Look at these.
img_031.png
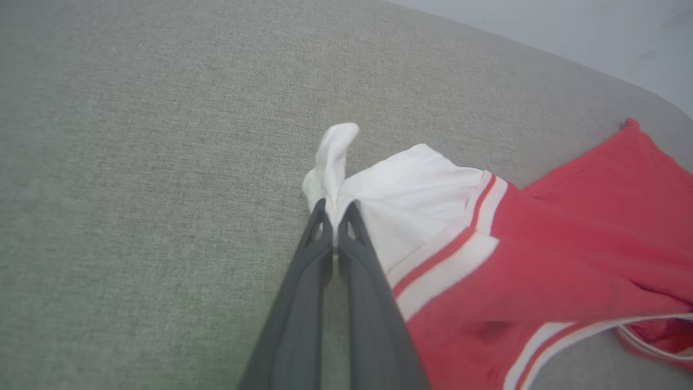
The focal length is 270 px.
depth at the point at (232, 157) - 15.5 centimetres
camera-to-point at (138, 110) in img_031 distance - 15.8 centimetres
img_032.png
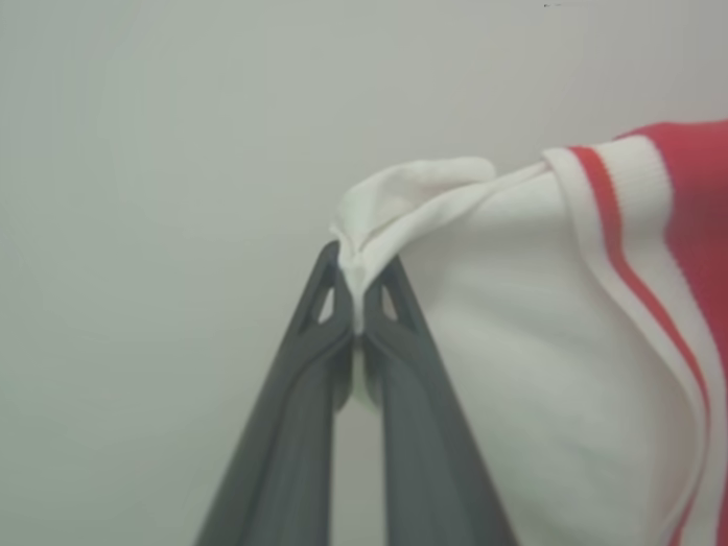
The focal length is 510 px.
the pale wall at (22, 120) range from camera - 27.5 centimetres
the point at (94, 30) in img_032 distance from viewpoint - 27.1 centimetres
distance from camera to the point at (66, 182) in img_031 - 12.9 centimetres
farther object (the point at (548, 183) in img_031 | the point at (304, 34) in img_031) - The point at (304, 34) in img_031
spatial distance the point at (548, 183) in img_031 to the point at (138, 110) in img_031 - 28.9 centimetres
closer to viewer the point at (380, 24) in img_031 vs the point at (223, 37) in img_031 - The point at (223, 37) in img_031
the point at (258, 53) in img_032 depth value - 27.9 centimetres
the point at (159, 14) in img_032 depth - 27.2 centimetres
